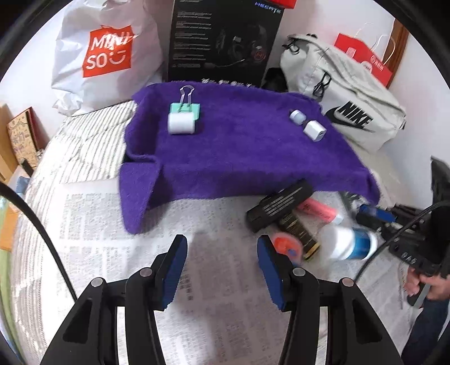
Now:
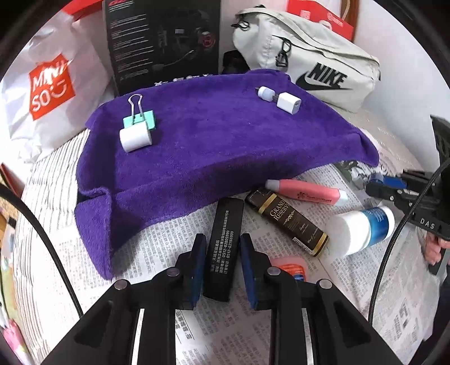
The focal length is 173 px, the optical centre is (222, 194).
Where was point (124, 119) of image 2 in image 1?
[172, 104]
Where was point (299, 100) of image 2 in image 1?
[324, 130]
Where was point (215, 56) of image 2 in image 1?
[262, 70]
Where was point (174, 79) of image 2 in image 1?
[221, 80]
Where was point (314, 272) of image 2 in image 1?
hidden
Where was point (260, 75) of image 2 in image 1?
[296, 99]
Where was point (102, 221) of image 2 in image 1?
[147, 183]
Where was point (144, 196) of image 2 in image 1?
[188, 173]
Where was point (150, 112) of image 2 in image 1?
[197, 105]
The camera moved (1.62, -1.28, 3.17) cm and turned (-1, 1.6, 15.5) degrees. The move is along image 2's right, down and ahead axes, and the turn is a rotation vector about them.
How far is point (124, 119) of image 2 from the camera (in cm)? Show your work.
Match in image 1: (172, 104)
Lens distortion: too large to triangulate
Depth ≈ 18.4 cm
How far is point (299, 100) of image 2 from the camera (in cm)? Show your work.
Match in image 1: (324, 130)
Lens distortion: too large to triangulate
Depth ≈ 22.0 cm
